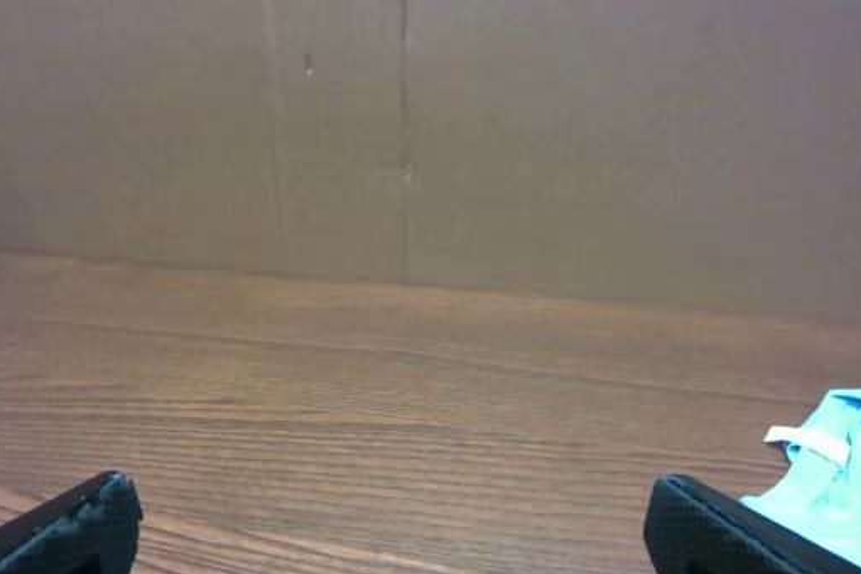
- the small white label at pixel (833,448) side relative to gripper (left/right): right
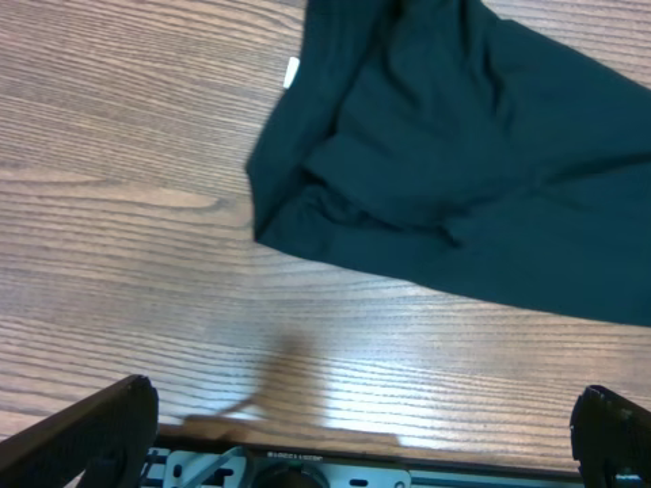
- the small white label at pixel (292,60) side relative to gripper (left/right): left
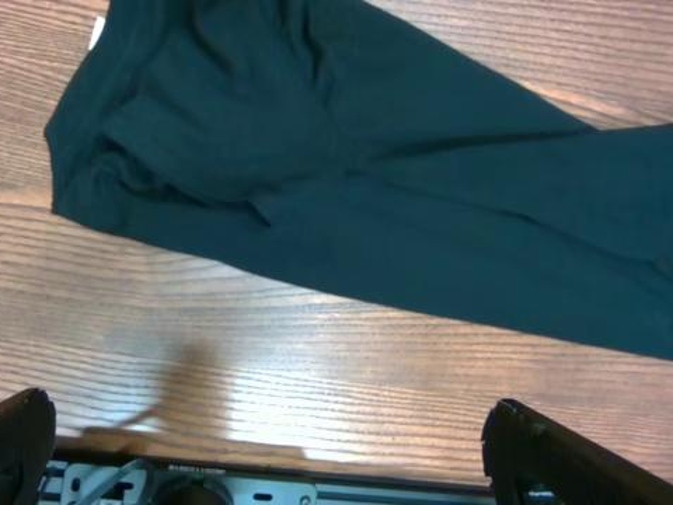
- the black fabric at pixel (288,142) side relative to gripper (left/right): right
